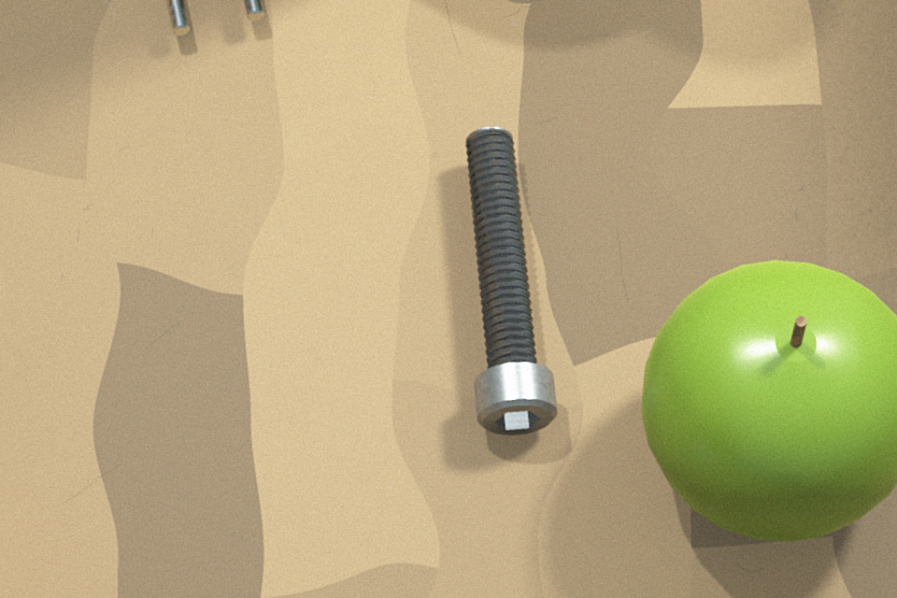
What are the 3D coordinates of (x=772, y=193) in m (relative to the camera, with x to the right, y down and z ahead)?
(0.079, -0.026, 0.639)

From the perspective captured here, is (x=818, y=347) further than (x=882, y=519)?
No

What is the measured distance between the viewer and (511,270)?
2.016ft

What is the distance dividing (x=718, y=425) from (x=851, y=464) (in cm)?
3.0

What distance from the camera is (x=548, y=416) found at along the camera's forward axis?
0.60m

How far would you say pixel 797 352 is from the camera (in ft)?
1.82

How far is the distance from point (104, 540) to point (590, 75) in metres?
0.17

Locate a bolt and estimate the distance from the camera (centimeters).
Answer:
(505, 294), 61.1 centimeters

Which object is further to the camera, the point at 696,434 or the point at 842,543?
the point at 842,543

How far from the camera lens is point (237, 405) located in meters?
0.61

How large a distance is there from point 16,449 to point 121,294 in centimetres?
4.6

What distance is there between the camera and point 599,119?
650 mm

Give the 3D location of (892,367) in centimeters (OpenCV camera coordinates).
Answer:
(9.5, 1.5, 56.2)

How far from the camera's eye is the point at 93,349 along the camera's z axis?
2.040ft

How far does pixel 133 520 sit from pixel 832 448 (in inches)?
6.37

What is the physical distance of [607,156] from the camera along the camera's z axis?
25.38 inches

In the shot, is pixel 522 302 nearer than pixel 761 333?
No

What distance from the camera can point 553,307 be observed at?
0.63 metres
